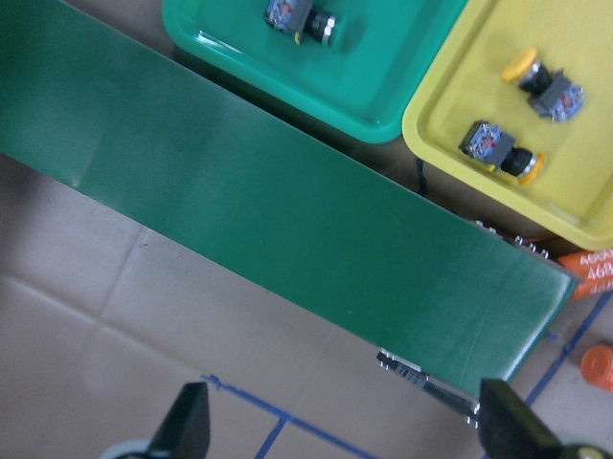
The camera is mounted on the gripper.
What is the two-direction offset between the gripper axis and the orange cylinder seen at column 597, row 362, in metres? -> It's 0.301m right and 0.117m down in the gripper's frame.
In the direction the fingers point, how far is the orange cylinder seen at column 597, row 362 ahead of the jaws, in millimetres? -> Around 310mm to go.
